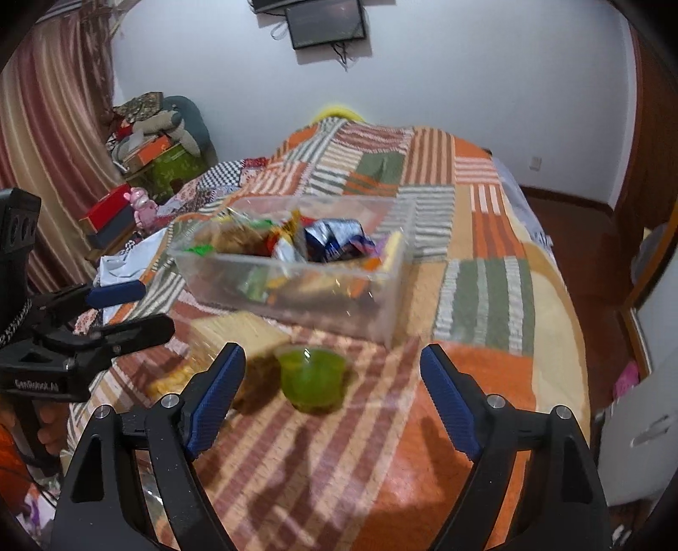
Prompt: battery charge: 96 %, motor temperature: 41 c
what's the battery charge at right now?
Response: 96 %

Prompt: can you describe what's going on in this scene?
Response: a black gripper with blue pads is reaching over a bed with a patchwork cover, where a small green cup sits in front of a clear bin full of packaged items. another similar gripper comes in from the left. behind the bed there's a plain pale wall, with a striped curtain and a pile of stuff on the left.

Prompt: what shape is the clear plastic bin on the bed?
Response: rectangular, with an open top

Prompt: Where along the depth axis is the green jelly cup @ 312,377, counting from the camera? Tell me briefly.
Response: About 17.4 cm from the camera.

Prompt: In terms of distance from the camera, does point 391,424 exceed the patchwork quilt @ 483,279?
Response: nope

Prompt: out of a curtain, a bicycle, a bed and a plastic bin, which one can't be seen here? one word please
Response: bicycle

Prompt: Would you say the spot @ 144,207 or the spot @ 250,335 is farther from the camera? Tell me briefly.
Response: I'd go with the spot @ 144,207.

